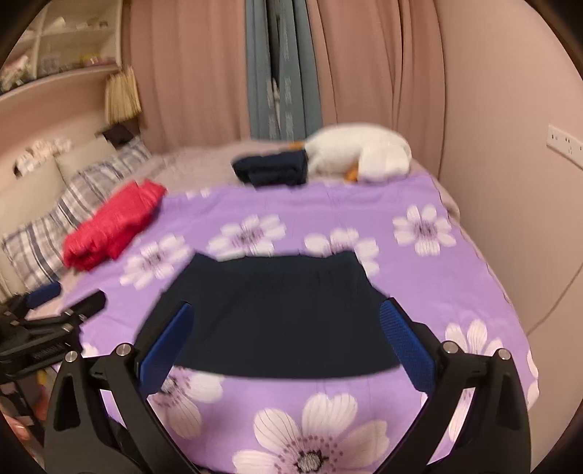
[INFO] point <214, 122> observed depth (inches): 54
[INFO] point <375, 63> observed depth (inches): 39
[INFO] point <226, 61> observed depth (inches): 43
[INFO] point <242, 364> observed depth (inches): 14
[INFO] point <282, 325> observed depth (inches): 17
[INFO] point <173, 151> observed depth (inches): 58
